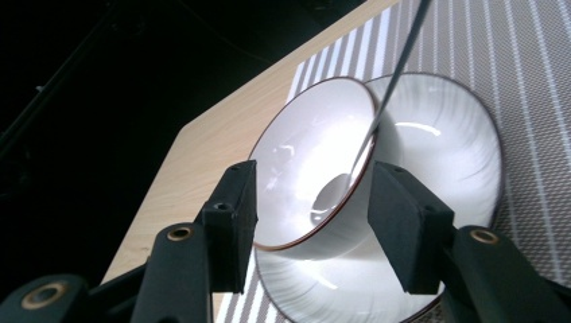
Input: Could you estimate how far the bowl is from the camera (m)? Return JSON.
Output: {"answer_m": 0.221}
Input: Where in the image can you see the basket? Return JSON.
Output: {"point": null}
